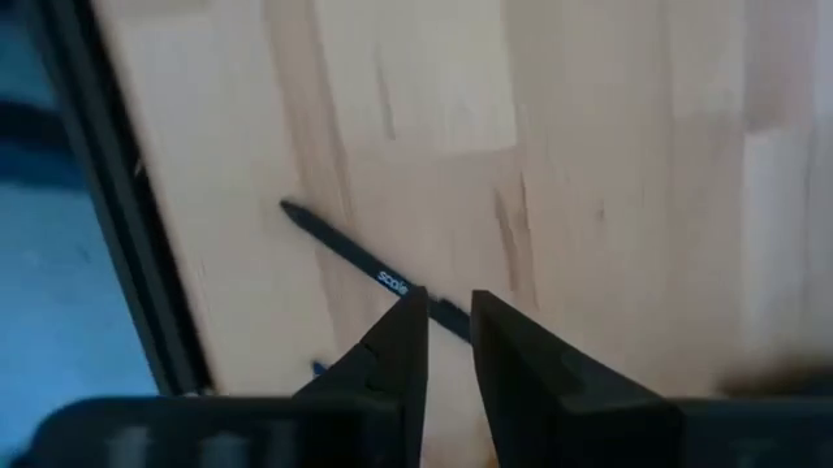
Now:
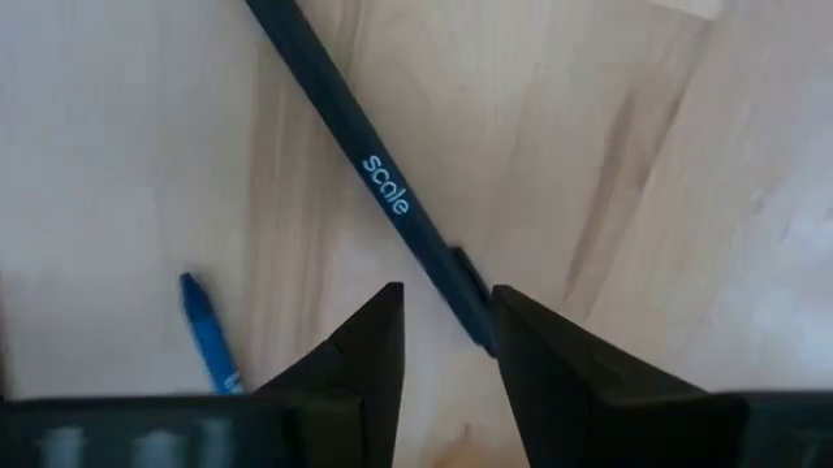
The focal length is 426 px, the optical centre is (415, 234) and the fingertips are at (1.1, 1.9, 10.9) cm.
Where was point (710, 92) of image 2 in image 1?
[536, 173]
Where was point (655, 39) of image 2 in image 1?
[492, 164]
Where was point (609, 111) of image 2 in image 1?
[489, 201]
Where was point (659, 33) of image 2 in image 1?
[492, 161]
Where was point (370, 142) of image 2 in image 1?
[377, 266]
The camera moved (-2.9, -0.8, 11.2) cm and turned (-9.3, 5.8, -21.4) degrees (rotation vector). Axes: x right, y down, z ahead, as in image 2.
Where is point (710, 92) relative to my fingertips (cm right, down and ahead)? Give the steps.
Same point in image 1: (536, 173)
Lens distortion: small
With the camera's turn undone = (536, 173) rotated by (9.3, -5.8, 21.4) degrees = (521, 146)
Shift in x = 521 − 710 = -189 px
Pixels from centre = 521 − 415 = 106 px
Depth = (focal length × move right − pixels from centre × move ahead) ÷ shift = (426 × (-2.9) − 106 × 11.2) ÷ (-189) = (-1235.4 − 1187.2) ÷ (-189) = -2422.6 ÷ (-189) = 12.8 cm
Right of the camera = (x − centre x) × depth ÷ focal length = (710 − 415) × 12.8 ÷ 426 = 8.9 cm
Down from the camera = (y − centre y) × depth ÷ focal length = (92 − 234) × 12.8 ÷ 426 = -4.3 cm
From the fingertips = (right, down, depth) − fingertips = (8.9, -4.3, 12.8) − (1.1, 1.9, 10.9) = (7.8, -6.2, 1.9) cm
Between the fingers? no
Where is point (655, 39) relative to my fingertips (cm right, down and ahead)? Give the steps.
Same point in image 1: (492, 164)
Lens distortion: small
With the camera's turn undone = (492, 164) rotated by (9.3, -5.8, 21.4) degrees = (484, 120)
Shift in x = 484 − 655 = -171 px
Pixels from centre = 484 − 415 = 69 px
Depth = (focal length × move right − pixels from centre × move ahead) ÷ shift = (426 × (-2.9) − 69 × 11.2) ÷ (-171) = (-1235.4 − 772.8) ÷ (-171) = -2008.2 ÷ (-171) = 11.7 cm
Right of the camera = (x − centre x) × depth ÷ focal length = (655 − 415) × 11.7 ÷ 426 = 6.6 cm
Down from the camera = (y − centre y) × depth ÷ focal length = (39 − 234) × 11.7 ÷ 426 = -5.4 cm
From the fingertips = (right, down, depth) − fingertips = (6.6, -5.4, 11.7) − (1.1, 1.9, 10.9) = (5.5, -7.3, 0.8) cm
Between the fingers? no
